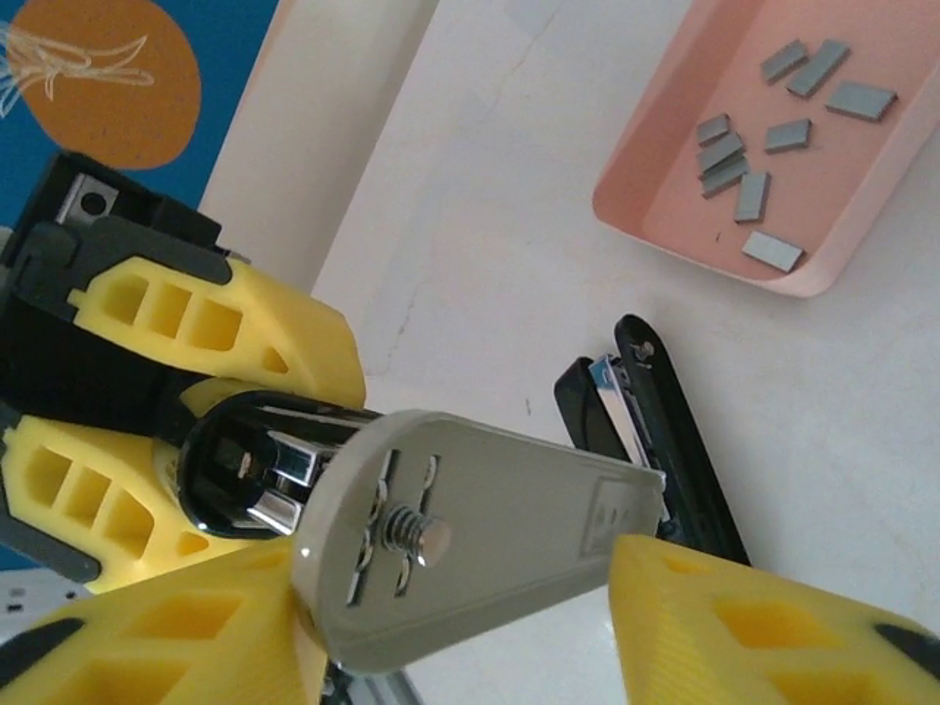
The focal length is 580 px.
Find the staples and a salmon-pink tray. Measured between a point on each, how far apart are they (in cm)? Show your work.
Staples: at (752, 193), depth ≈ 29.4 cm
Salmon-pink tray: at (661, 206), depth ≈ 33.8 cm
Difference in the image plane ≈ 3.2 cm
Depth difference = 33.8 - 29.4 = 4.4 cm
Straight-line distance = sqrt(difference in the image plane^2 + depth difference^2) = sqrt(3.2^2 + 4.4^2) = 5.4 cm
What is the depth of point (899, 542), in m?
0.222
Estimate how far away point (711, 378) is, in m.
0.293
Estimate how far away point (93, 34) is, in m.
0.528
